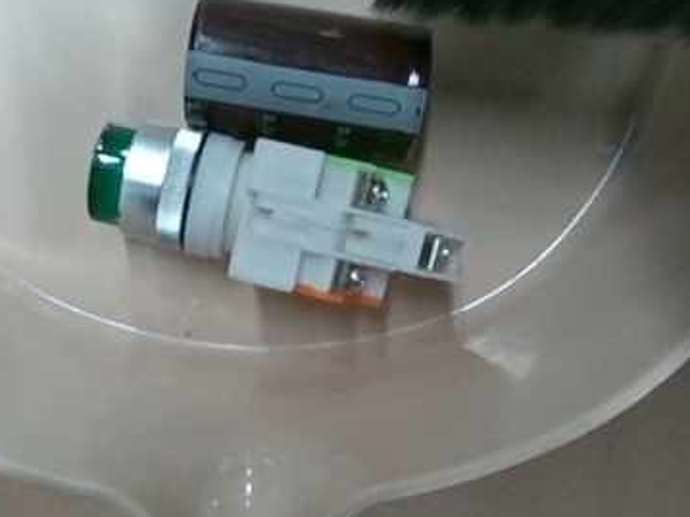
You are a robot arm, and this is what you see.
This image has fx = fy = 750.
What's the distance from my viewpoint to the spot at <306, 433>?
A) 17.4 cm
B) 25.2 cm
A
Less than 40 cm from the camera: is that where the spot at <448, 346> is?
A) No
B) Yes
B
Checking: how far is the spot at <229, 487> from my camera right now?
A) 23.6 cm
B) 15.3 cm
B
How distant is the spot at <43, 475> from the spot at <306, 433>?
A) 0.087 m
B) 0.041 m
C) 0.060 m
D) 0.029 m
C
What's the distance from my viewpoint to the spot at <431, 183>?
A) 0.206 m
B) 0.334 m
A
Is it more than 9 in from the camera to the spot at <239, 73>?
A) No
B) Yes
A
